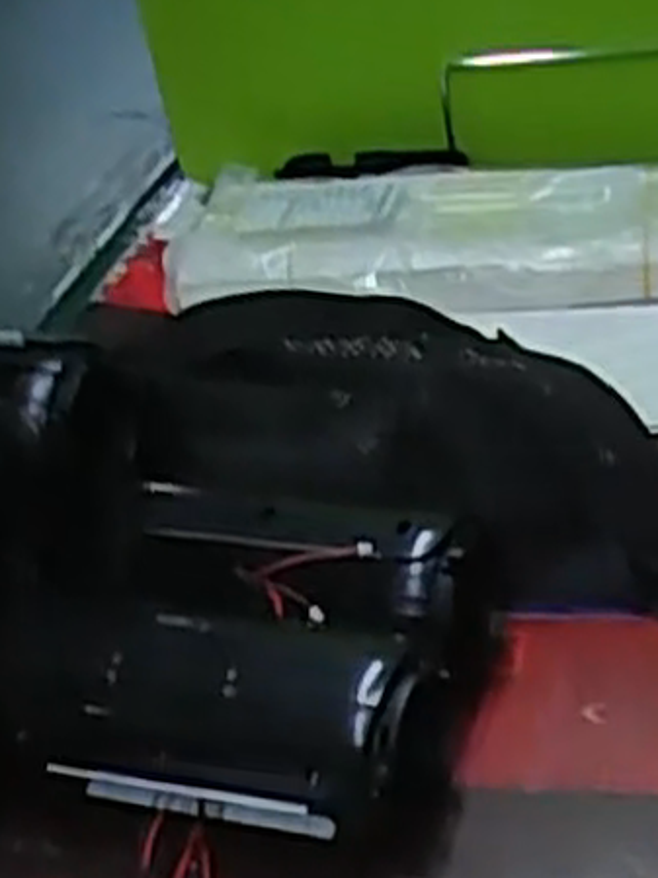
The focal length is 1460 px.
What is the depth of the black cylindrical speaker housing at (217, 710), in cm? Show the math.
Opposite edges: (19, 682), (394, 745)
True size ≈ 12.3 cm
Size in the image = √((394 - 19)² + (745 - 682)²) = 380 px
Depth = focal length · true size / size in the image = 1460 · 12.3 / 380 = 47.3 cm
